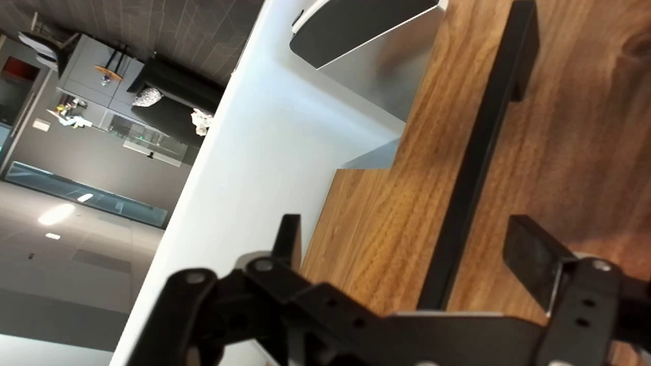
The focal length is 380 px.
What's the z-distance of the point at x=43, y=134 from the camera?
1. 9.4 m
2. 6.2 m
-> 2.
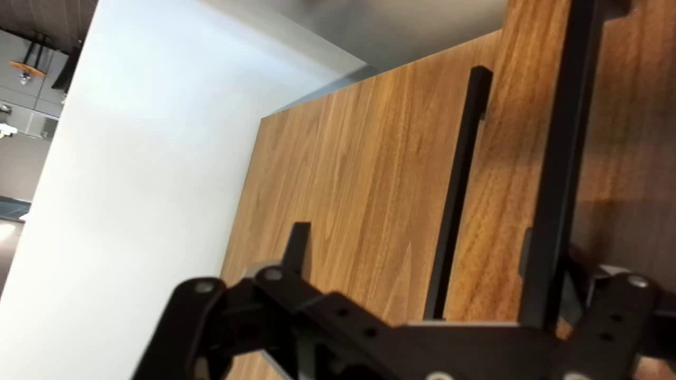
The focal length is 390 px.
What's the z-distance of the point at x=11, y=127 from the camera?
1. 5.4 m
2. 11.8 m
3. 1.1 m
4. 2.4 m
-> 1.
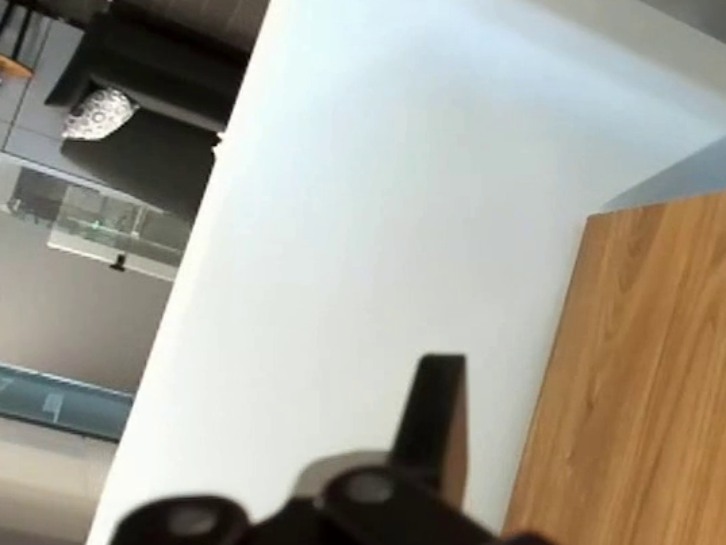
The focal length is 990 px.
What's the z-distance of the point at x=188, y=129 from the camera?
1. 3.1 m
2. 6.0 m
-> 2.
